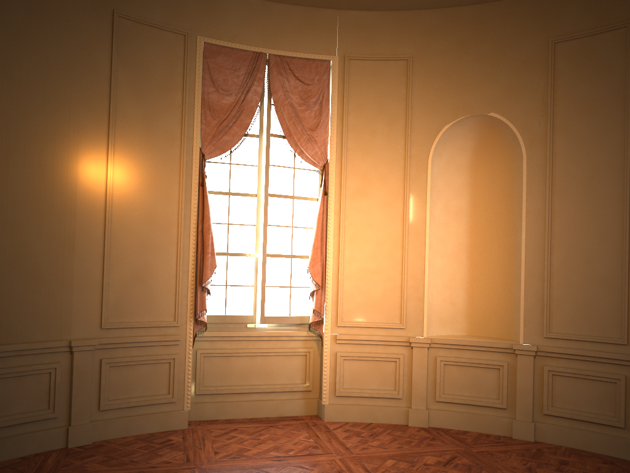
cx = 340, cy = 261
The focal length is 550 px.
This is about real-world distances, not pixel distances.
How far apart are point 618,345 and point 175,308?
400cm

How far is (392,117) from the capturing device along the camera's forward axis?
566 cm

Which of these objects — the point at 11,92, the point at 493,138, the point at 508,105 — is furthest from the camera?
the point at 493,138

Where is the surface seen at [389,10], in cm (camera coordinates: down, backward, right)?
(-262, -568, 52)

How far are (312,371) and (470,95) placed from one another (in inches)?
129

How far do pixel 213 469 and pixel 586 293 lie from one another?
3.52 meters

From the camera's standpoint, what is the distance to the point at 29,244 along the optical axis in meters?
4.34

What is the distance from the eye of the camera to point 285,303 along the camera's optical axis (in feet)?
18.7

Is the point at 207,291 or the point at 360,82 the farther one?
the point at 360,82

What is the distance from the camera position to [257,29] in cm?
552

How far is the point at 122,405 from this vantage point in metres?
4.86

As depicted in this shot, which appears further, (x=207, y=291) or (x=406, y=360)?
(x=406, y=360)

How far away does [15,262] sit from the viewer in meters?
4.26

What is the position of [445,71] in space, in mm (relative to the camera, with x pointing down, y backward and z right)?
(-1938, -5572, 1072)

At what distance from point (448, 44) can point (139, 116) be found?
3.13 metres

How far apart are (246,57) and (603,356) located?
173 inches

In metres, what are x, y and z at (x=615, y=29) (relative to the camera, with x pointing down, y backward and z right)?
(-2.06, -4.85, 2.45)

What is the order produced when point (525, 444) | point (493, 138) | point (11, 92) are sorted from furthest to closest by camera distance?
point (493, 138) > point (525, 444) > point (11, 92)

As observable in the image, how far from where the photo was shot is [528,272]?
5.20 m

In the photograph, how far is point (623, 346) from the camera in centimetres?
471

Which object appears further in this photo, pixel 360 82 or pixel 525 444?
pixel 360 82

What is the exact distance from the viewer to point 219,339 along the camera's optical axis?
5.54 m

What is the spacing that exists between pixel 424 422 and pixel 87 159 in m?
3.97
